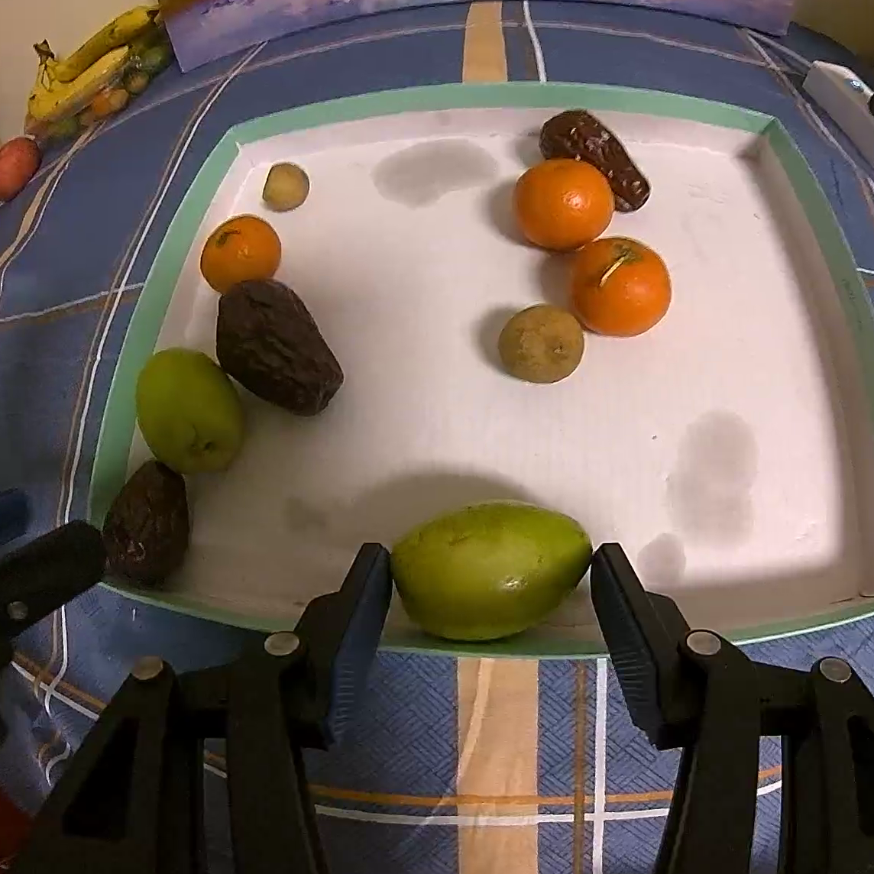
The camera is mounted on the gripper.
Operator: Mirror this picture across its horizontal midline: is the tray near (x=738, y=441) now left or right of centre? Answer in JSON.
Robot: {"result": "right"}
Operator: Suppose the picture is drawn on a screen starting at its top row. Which shows up first, the green avocado near (x=487, y=569) or the dark avocado near (x=270, y=345)? Answer in JSON.
Robot: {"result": "the dark avocado"}
Operator: Reading the picture like a line of English text, which of the dark avocado near (x=270, y=345) or the green avocado near (x=487, y=569) would you reach last? Answer in JSON.
Robot: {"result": "the green avocado"}
Operator: If the photo were cut vertically halfway between the dark avocado near (x=270, y=345) and the green avocado near (x=487, y=569), would the dark avocado near (x=270, y=345) be on the right or left piece? Answer in JSON.
Robot: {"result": "left"}
